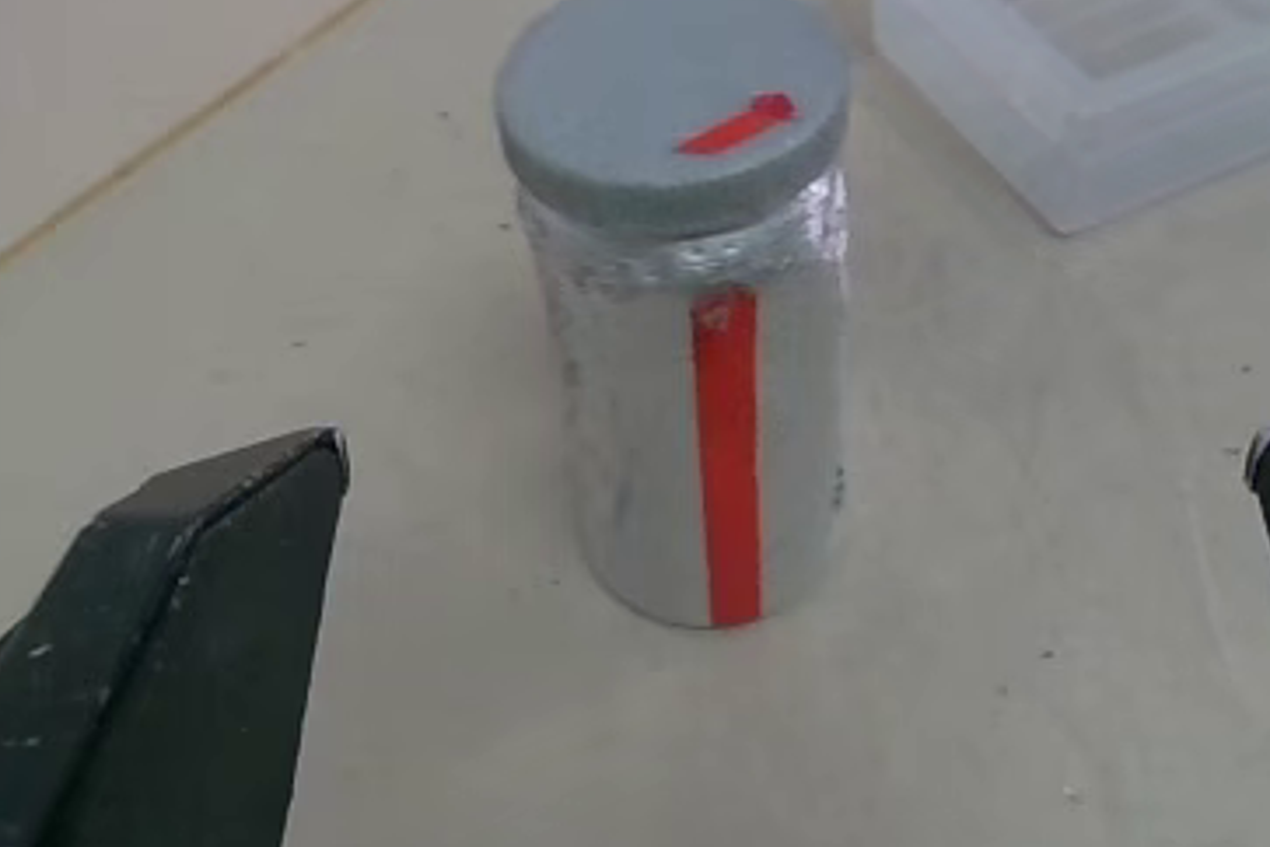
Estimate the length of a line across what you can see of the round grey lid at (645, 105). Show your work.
True size ~ 4.6 cm
Edges: (498, 105), (844, 105)
Apparent size = 844 - 498 = 346 px
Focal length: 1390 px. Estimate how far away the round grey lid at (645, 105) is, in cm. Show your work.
Depth = focal length * true size / apparent size = 1390 * 4.6 / 346 = 18.5 cm
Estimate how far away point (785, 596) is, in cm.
24.8
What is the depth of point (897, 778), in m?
0.229
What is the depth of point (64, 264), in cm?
32.7
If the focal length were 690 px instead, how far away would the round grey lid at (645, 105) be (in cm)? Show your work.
Depth = focal length * true size / apparent size = 690 * 4.6 / 346 = 9.2 cm
